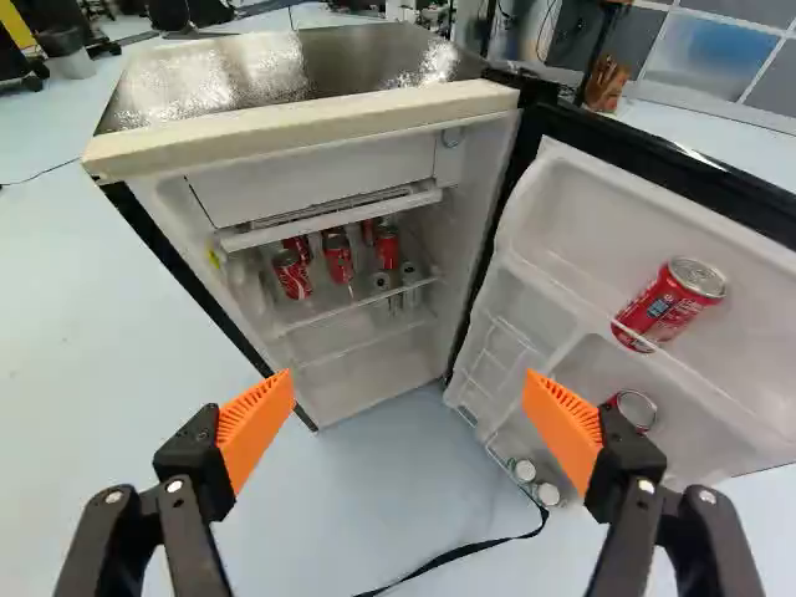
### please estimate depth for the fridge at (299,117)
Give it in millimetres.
It's 283 millimetres away.

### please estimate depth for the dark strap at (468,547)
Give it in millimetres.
It's 712 millimetres away.

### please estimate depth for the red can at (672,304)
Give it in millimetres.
It's 280 millimetres away.

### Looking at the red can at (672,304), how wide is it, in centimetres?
Maybe 5.0 centimetres.

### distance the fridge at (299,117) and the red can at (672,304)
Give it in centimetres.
Close to 40.0 centimetres.

